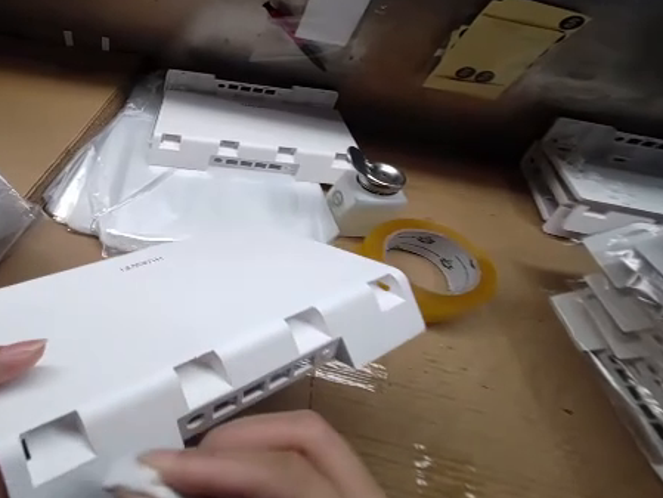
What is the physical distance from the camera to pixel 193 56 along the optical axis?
611 millimetres

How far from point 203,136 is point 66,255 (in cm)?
21.2

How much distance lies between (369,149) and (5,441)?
611mm

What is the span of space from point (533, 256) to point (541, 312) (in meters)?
0.08

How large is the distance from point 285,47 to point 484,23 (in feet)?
0.67

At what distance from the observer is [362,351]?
279 mm

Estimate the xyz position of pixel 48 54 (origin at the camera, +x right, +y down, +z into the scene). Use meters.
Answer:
(-0.375, -0.343, 0.504)

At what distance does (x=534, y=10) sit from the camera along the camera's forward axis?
479mm

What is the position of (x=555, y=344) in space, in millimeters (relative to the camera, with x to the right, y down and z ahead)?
(185, 102, 524)

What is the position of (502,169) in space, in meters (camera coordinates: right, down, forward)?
(0.219, -0.146, 0.697)

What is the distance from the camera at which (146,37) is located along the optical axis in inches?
21.12

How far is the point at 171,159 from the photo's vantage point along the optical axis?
46.0cm

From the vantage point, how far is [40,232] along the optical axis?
385 millimetres

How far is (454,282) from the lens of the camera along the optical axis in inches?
19.79

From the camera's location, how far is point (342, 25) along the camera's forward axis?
1.531 ft

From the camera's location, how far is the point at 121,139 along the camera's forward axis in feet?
1.52
